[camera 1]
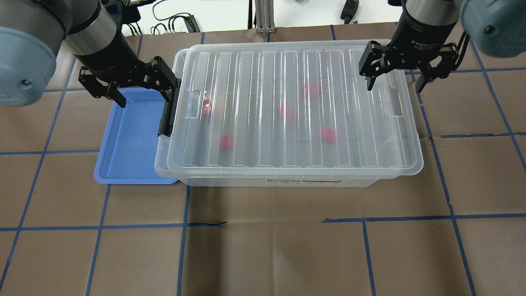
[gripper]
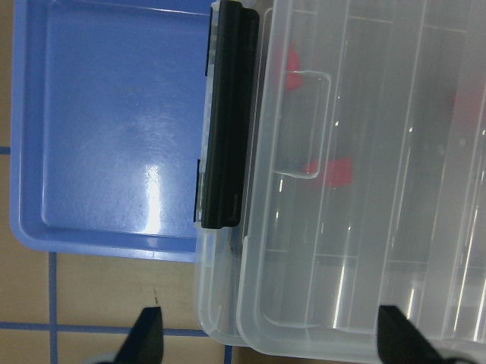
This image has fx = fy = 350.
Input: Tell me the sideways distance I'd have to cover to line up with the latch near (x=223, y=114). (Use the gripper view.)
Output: The left/right gap between the gripper fingers and the latch near (x=223, y=114) measures 1.2 inches to the left.
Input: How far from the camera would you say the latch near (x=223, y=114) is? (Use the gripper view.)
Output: The latch near (x=223, y=114) appears at a camera distance of 10.8 inches.
